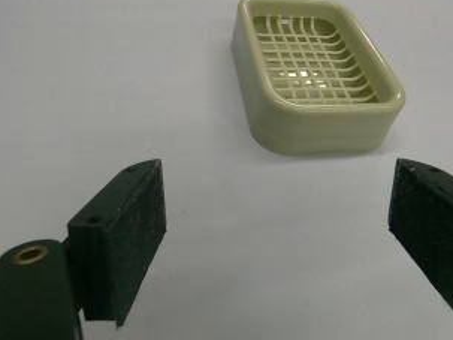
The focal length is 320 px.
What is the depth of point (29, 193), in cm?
15.0
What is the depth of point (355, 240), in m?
0.16
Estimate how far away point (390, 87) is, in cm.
18.6
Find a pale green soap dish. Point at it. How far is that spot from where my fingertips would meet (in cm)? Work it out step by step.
Where the fingertips would meet: pixel (273, 179), depth: about 11.2 cm
Pale green soap dish: pixel (323, 93), depth: about 20.1 cm
Forward = object depth - fingertip depth = 20.1 - 11.2 = 8.9 cm
Right of the fingertips: about 4.0 cm
Down from the fingertips: about -4.8 cm
Straight-line distance = sqrt(forward^2 + right^2 + down^2) = sqrt(8.9^2 + 4.0^2 + (-4.8)^2) = 10.9 cm
